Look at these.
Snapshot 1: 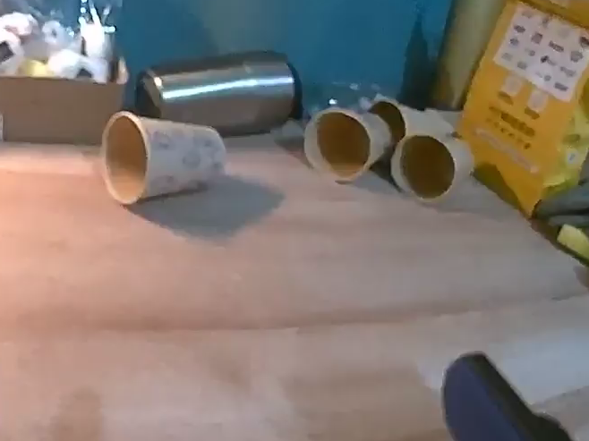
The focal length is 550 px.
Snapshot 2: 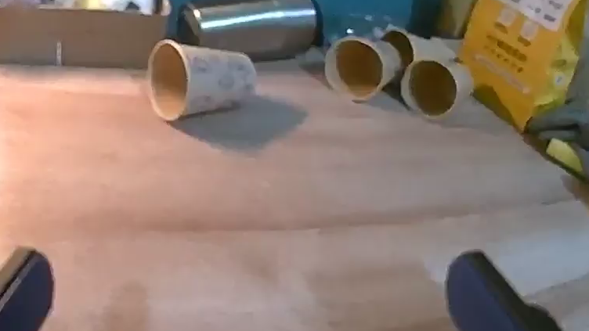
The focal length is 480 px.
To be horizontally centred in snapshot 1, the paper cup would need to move right.
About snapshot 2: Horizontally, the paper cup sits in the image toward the left.
